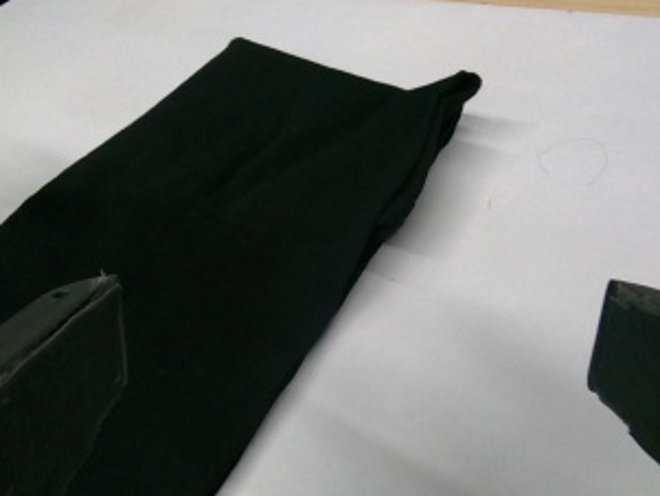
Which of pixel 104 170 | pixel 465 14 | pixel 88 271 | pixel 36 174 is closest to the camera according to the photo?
pixel 88 271

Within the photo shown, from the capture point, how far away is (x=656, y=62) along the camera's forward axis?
27.1 centimetres

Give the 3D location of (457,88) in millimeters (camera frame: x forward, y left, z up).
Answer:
(238, -62, 78)

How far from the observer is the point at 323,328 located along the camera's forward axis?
19.5 centimetres

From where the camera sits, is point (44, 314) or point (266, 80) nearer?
point (44, 314)

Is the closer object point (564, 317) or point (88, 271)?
point (564, 317)

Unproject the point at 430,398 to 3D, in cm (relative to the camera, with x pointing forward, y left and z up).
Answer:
(17.2, -3.6, -5.4)

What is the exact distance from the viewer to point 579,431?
0.514 feet

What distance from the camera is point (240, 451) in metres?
0.17

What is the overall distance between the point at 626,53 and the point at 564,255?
158 millimetres

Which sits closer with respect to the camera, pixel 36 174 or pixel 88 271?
pixel 88 271

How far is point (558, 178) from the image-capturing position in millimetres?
229

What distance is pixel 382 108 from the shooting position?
25.2 centimetres

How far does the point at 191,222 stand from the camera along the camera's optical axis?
0.798 feet

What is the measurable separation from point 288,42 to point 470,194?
8.22 inches

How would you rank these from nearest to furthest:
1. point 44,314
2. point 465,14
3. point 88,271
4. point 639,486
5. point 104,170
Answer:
1. point 44,314
2. point 639,486
3. point 88,271
4. point 104,170
5. point 465,14

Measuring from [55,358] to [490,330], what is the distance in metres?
0.16

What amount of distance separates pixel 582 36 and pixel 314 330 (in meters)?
0.25

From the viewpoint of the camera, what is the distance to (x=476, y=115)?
0.884 ft

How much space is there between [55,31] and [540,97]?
461 mm

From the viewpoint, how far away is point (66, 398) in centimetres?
6.7

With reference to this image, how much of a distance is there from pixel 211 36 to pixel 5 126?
0.586ft

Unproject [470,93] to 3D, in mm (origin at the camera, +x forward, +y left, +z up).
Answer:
(237, -68, 76)
